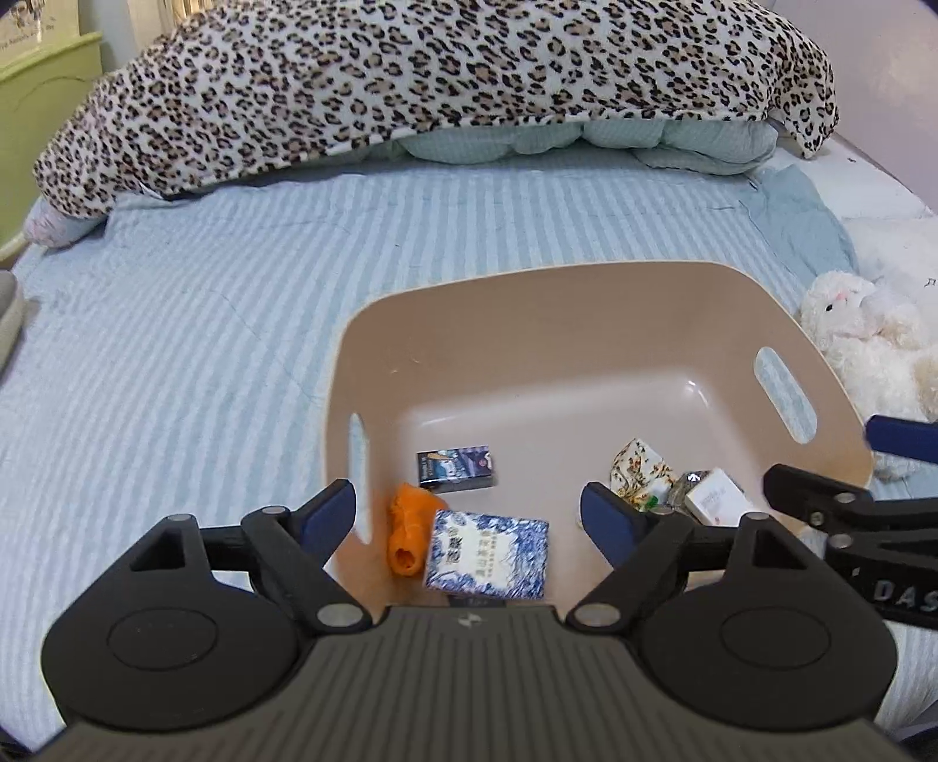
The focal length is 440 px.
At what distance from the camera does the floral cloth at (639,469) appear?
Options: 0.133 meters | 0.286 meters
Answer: 0.286 meters
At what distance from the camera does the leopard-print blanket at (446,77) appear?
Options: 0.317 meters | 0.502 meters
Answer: 0.502 meters
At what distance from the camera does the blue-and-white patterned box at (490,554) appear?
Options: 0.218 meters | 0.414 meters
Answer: 0.218 meters
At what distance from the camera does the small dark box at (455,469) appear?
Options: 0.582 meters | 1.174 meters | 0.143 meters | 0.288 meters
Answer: 0.288 meters
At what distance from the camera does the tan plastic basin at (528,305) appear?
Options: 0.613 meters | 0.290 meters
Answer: 0.290 meters
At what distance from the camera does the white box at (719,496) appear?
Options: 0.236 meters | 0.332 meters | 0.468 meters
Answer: 0.236 meters
